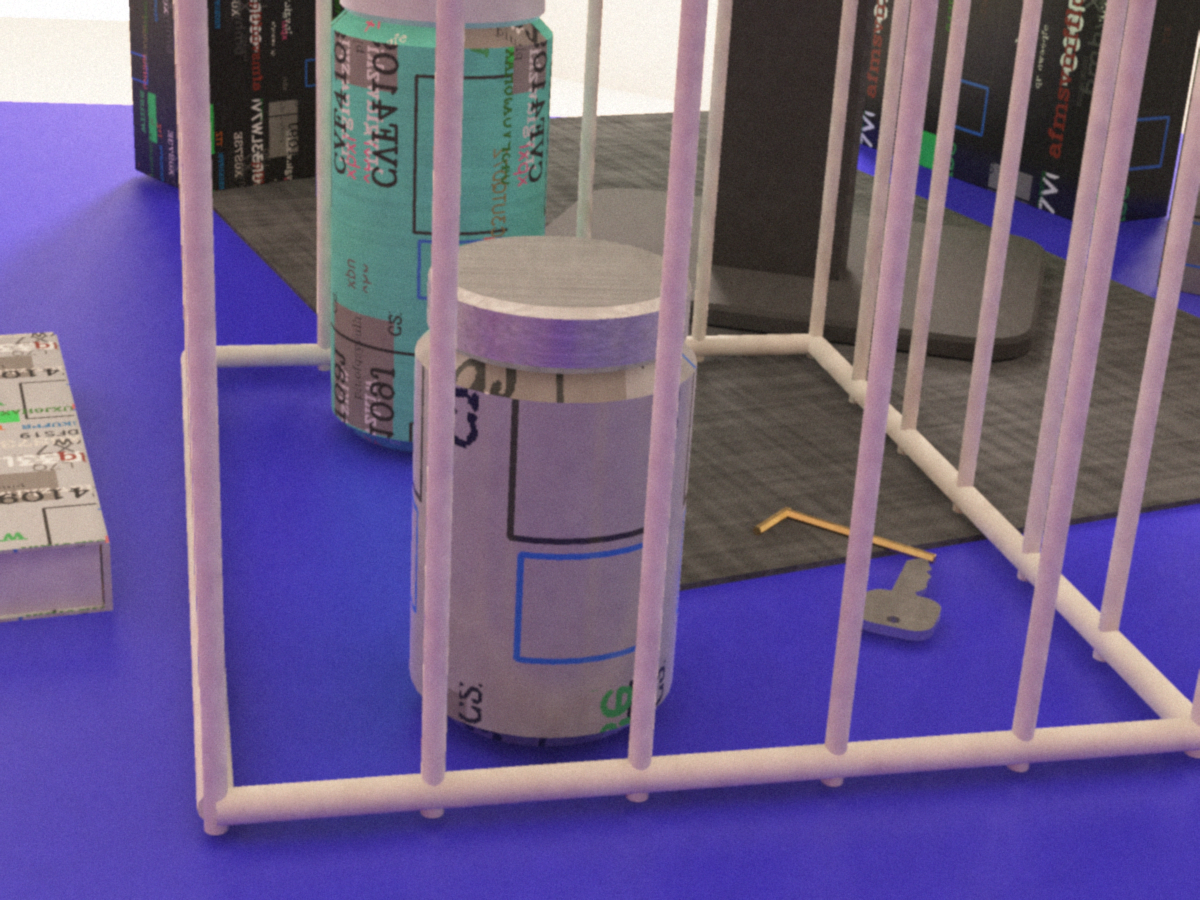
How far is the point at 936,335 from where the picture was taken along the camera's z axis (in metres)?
0.707

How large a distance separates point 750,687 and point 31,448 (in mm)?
223

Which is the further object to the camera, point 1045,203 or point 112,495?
point 1045,203

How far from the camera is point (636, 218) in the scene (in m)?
0.841

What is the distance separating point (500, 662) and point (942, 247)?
0.464 metres

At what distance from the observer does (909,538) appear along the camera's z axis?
553mm

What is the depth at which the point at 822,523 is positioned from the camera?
554mm

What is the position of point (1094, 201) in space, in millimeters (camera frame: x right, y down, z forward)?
(132, -66, 487)

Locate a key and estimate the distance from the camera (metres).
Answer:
(903, 605), 0.504 metres

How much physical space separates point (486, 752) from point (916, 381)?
0.778 ft

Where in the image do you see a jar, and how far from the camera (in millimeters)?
(550, 487), 400 millimeters

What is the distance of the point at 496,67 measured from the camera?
1.792 ft

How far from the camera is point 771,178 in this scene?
757 millimetres

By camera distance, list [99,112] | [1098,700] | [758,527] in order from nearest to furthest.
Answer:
1. [1098,700]
2. [758,527]
3. [99,112]

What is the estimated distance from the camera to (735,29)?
739 mm

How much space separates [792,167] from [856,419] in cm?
15.2

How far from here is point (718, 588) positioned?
1.704 feet

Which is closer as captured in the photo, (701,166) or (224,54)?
(224,54)

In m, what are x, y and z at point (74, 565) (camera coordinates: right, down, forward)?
(-0.138, 0.030, 0.481)
